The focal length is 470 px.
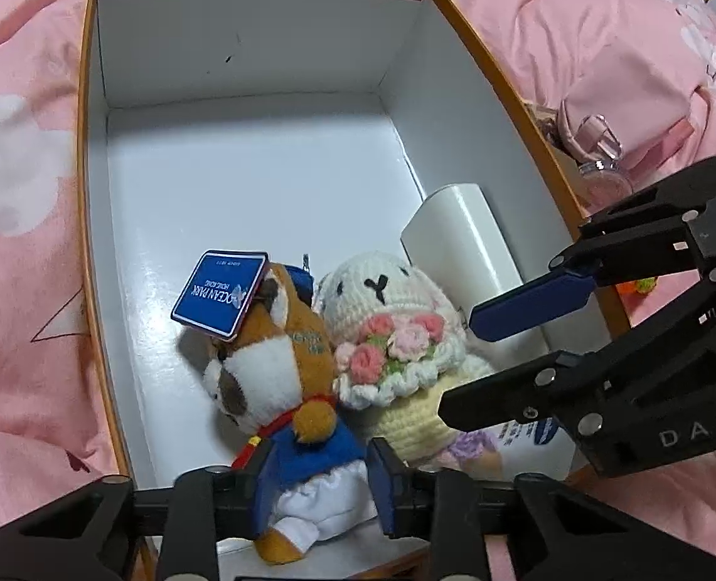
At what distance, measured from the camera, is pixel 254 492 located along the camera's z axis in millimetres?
102

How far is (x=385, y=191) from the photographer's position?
325 millimetres

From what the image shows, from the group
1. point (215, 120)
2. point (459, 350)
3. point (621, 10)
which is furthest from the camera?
point (621, 10)

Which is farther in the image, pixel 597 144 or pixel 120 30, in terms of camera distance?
pixel 597 144

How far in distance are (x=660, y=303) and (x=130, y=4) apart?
453 millimetres

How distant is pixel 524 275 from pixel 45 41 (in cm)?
34.0

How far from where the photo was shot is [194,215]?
27.0cm

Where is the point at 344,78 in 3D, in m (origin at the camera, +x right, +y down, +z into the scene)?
(-0.008, -0.166, 0.337)

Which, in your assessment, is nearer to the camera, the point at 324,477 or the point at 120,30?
the point at 324,477

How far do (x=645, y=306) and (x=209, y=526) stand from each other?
39.6 cm

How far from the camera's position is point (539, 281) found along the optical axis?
184 mm

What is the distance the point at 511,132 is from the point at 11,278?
10.40 inches

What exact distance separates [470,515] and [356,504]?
0.110m

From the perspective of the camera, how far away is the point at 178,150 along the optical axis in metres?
0.284

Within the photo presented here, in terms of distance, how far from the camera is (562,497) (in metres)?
0.084

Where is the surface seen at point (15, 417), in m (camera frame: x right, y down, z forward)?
(-0.141, 0.049, 0.149)

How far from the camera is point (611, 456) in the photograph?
102 millimetres

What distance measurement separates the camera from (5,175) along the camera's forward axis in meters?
0.184

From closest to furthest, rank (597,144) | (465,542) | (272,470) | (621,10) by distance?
1. (465,542)
2. (272,470)
3. (597,144)
4. (621,10)

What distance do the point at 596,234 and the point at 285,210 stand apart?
0.185m

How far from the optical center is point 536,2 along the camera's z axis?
0.428m

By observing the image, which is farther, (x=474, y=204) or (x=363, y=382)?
(x=474, y=204)

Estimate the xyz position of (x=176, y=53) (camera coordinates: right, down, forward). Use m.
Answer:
(-0.114, -0.157, 0.259)
